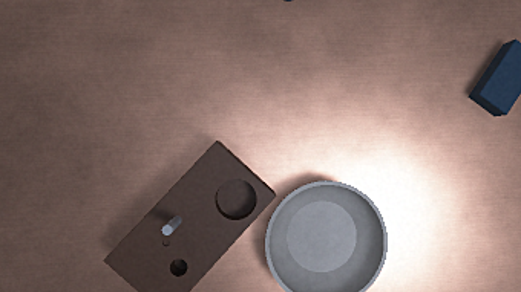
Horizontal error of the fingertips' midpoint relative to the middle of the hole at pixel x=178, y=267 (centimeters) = 7.6 cm
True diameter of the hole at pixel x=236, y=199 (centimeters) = 3.2 cm
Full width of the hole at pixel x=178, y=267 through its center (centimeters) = 1.3 cm
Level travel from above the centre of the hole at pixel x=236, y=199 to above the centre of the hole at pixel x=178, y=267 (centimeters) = 6.6 cm
